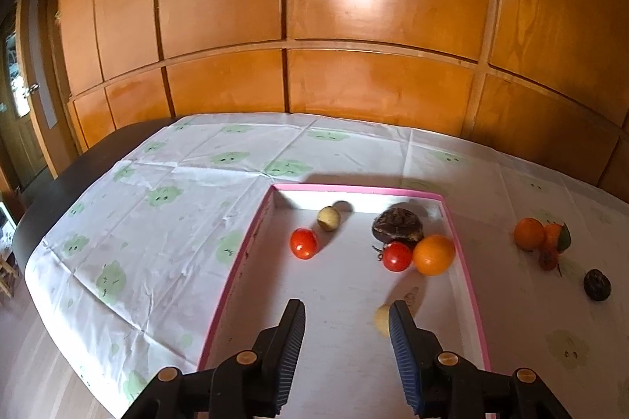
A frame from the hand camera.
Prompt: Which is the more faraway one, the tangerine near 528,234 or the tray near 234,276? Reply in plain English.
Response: Of the tangerine near 528,234 and the tray near 234,276, the more distant from the viewpoint is the tangerine.

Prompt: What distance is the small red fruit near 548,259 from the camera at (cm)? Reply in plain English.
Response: The small red fruit near 548,259 sits 23.8 cm from the camera.

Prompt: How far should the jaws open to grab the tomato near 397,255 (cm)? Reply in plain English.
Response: The estimated width of the tomato near 397,255 is 2.6 cm.

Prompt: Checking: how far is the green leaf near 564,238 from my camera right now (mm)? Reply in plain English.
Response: The camera sees the green leaf near 564,238 at a depth of 240 mm.

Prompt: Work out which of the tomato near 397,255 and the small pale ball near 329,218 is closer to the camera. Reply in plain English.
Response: The nearer to the camera, of the tomato near 397,255 and the small pale ball near 329,218, is the tomato.

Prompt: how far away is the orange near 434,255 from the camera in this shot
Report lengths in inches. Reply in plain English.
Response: From where the picture was taken, the orange near 434,255 is about 8.5 in away.

